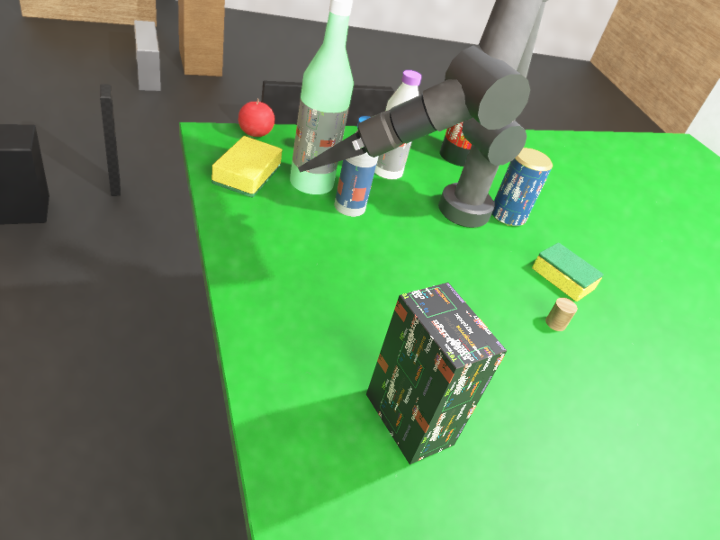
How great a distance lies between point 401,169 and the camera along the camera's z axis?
103.9 centimetres

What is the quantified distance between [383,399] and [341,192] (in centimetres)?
38.8

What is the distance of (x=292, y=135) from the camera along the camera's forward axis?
108.8 centimetres

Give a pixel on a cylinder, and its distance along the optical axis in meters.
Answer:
(561, 314), 0.802 meters

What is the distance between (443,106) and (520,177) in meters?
0.31

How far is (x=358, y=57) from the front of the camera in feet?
12.01

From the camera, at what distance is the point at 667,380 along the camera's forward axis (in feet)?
2.59

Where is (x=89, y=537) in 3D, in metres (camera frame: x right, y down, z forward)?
(-0.603, 0.597, 1.274)

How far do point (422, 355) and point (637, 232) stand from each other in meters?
0.71

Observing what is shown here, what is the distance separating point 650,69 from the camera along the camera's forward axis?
387.7 cm

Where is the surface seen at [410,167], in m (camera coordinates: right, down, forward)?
(0.096, -0.194, 1.083)

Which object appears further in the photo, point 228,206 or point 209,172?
point 209,172

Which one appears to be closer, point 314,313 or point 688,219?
point 314,313

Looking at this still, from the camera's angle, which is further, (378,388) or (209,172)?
(209,172)

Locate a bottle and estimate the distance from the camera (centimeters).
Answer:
(355, 183), 88.9 centimeters

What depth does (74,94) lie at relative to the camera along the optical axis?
8.716 ft

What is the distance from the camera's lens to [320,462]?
598 mm

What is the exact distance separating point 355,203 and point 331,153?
180 mm

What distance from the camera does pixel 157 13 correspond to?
3.56 metres
